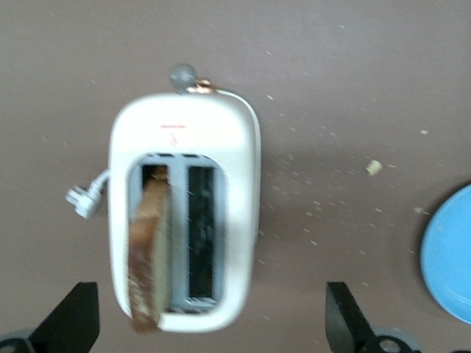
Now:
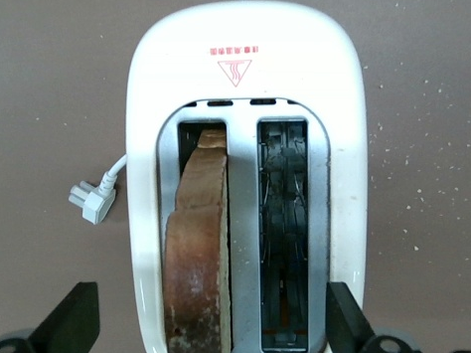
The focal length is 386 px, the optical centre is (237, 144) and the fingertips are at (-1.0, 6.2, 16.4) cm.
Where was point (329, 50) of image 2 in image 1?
[229, 128]
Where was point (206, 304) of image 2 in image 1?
[145, 265]
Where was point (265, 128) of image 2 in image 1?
[191, 170]
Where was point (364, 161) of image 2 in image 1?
[249, 192]
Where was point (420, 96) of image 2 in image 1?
[319, 137]
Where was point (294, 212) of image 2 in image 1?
[207, 219]
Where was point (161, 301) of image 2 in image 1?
[128, 270]
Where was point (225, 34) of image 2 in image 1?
[169, 116]
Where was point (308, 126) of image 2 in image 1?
[216, 171]
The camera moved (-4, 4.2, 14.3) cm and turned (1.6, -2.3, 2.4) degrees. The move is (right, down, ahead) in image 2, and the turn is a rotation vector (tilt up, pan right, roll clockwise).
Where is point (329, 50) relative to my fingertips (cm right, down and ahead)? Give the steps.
Match in image 1: (229, 128)
Lens distortion: small
Corrected for the turn = (229, 128) rotated by (-1.6, 2.3, -2.4) degrees = (244, 139)
Parallax in y = 139 − 50 = 89 px
Pixels from centre = 139 − 144 = -5 px
Depth = (focal length × move down − pixels from centre × move ahead) ÷ parallax = (386 × 4.2 − (-5) × 14.3) ÷ 89 = (1621.2 − (-71.5)) ÷ 89 = 1692.7 ÷ 89 = 19.0 cm
Right of the camera = (x − centre x) × depth ÷ focal length = (329 − 237) × 19.0 ÷ 386 = 4.5 cm
Down from the camera = (y − centre y) × depth ÷ focal length = (50 − 144) × 19.0 ÷ 386 = -4.6 cm
Offset = (right, down, depth) − fingertips = (4.5, -4.6, 19.0) − (-1.0, 6.2, 16.4) = (5.5, -10.8, 2.6) cm
Between the fingers? no
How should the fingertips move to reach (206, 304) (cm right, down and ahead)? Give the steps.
Match in image 1: (145, 265)
Lens distortion: small
Corrected for the turn = (145, 265) rotated by (-1.6, 2.3, -2.4) degrees = (166, 279)
Parallax in x = 166 − 206 = -40 px
Pixels from centre = 166 − 237 = -71 px
Depth = (focal length × move right − pixels from centre × move ahead) ÷ parallax = (386 × (-4) − (-71) × 14.3) ÷ (-40) = (-1544 − (-1015.3)) ÷ (-40) = -528.7 ÷ (-40) = 13.2 cm
Right of the camera = (x − centre x) × depth ÷ focal length = (206 − 237) × 13.2 ÷ 386 = -1.1 cm
Down from the camera = (y − centre y) × depth ÷ focal length = (304 − 144) × 13.2 ÷ 386 = 5.5 cm
Offset = (right, down, depth) − fingertips = (-1.1, 5.5, 13.2) − (-1.0, 6.2, 16.4) = (-0.1, -0.7, -3.2) cm
Between the fingers? maybe
